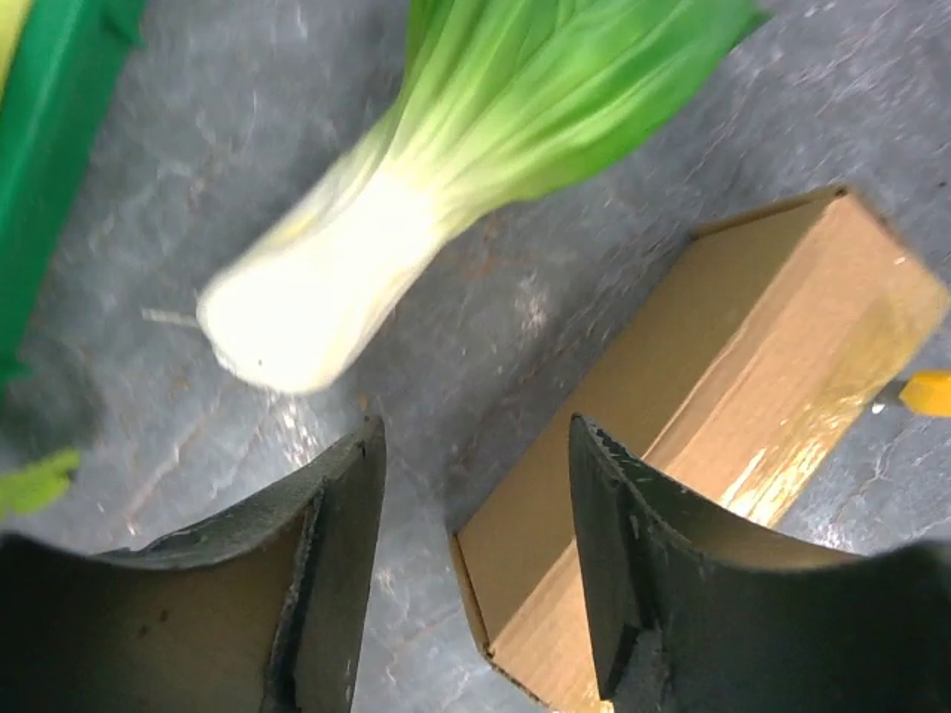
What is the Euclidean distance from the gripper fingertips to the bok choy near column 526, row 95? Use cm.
10.9 cm

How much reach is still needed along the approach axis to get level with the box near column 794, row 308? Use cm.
4.1 cm

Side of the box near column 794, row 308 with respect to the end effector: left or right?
Right

